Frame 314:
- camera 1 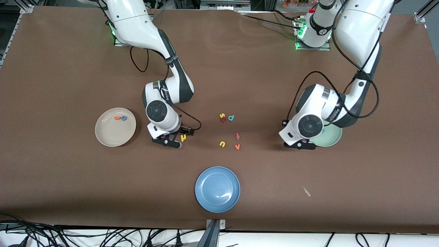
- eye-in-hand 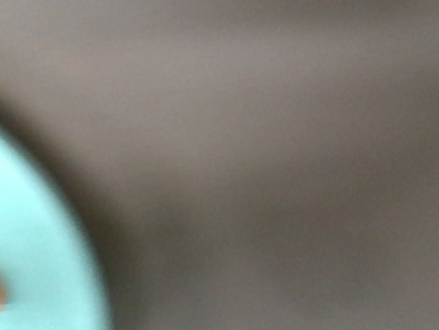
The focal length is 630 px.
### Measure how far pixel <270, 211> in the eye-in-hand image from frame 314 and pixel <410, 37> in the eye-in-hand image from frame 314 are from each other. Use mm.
That's roughly 75 millimetres.

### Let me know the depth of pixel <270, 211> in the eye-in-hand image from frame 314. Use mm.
About 222 millimetres.

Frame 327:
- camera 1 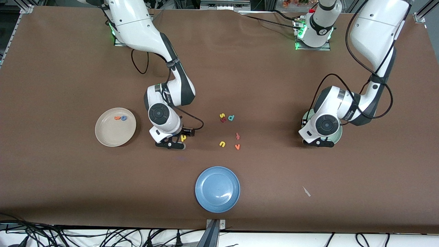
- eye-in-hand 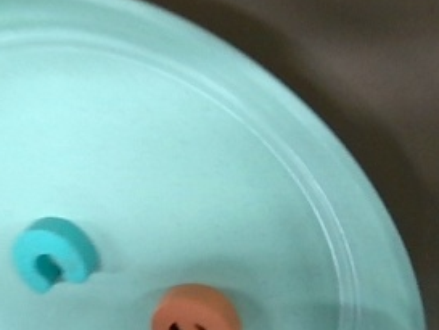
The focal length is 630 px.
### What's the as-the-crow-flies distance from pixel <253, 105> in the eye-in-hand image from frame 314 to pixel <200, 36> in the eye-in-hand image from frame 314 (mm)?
Around 28 millimetres, point to point.

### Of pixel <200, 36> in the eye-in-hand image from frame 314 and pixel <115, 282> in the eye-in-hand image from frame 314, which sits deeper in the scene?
Pixel <115, 282> in the eye-in-hand image from frame 314 is the farther one.

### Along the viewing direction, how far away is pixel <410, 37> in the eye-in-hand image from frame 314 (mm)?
About 190 millimetres.

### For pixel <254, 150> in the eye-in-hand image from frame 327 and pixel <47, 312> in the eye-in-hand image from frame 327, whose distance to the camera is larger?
pixel <47, 312> in the eye-in-hand image from frame 327

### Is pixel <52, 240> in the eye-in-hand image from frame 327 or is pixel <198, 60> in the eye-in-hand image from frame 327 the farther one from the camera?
Probably pixel <52, 240> in the eye-in-hand image from frame 327.

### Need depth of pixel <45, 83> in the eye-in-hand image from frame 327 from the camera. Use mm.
160 millimetres, roughly.

